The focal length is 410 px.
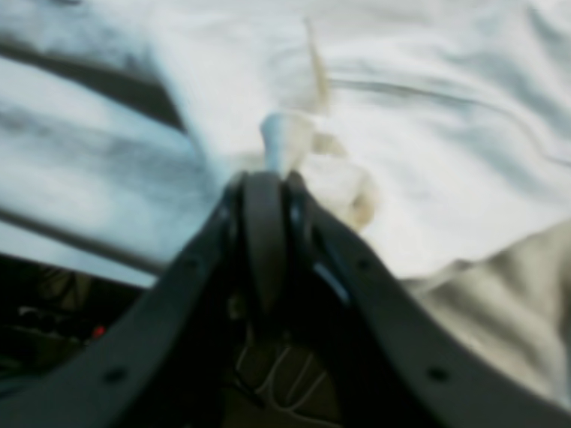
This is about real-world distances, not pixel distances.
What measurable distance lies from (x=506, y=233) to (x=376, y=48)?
111mm

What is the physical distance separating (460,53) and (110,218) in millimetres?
193

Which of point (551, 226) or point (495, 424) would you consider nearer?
point (495, 424)

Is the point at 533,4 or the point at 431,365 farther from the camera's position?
the point at 533,4

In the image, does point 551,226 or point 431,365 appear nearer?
point 431,365

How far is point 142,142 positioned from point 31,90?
7.3 centimetres

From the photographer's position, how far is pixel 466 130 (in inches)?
7.75

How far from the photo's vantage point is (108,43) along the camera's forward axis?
8.96 inches

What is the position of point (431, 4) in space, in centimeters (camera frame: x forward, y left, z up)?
(23.3, -8.1, 11.5)

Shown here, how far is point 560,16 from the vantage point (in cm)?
20.4

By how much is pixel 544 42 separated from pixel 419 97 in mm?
65

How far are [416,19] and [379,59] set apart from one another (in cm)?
4.6

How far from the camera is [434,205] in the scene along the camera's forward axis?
0.18 metres

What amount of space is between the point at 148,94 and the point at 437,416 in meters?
0.22

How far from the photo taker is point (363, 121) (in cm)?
20.1

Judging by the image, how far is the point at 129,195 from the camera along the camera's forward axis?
8.31 inches

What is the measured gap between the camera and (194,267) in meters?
0.08

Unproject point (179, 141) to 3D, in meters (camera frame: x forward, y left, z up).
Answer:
(0.217, 0.056, 0.038)

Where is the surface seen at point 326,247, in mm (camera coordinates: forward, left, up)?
(90, -9, -7)

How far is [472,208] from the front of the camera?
184 mm

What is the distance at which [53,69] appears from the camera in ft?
0.76
